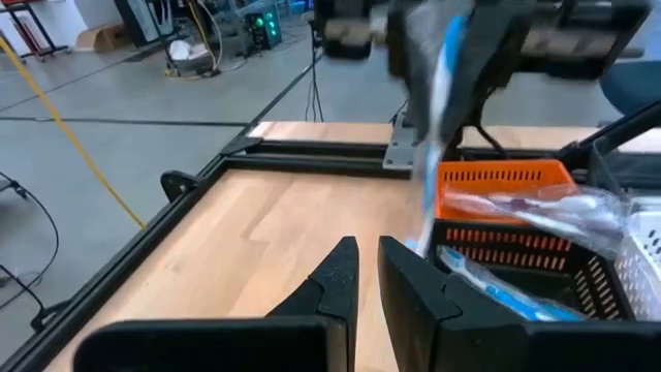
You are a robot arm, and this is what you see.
Query: Tell which is farther away: point (140, 295) or the black basket located at (538, 279). Tell me briefly.
Result: Point (140, 295) is farther.
Query: Find which of point (568, 313) and point (104, 21) lies farther from the camera. Tell me briefly.
Result: Point (104, 21) is farther.
Query: Point (499, 128) nearer to the lens than point (94, 191)?
Result: yes
Query: Compute the depth of point (59, 89) in camera coordinates. Tell me briefly.
Result: Roughly 173.4 inches from the viewpoint.
Query: How much distance separates the camera from point (616, 36)? Tell me briefly.
Result: The depth is 7.1 inches.
Query: how far away is point (104, 21) from point (94, 191)
Tell me briefly.
Result: I get 178.9 inches.
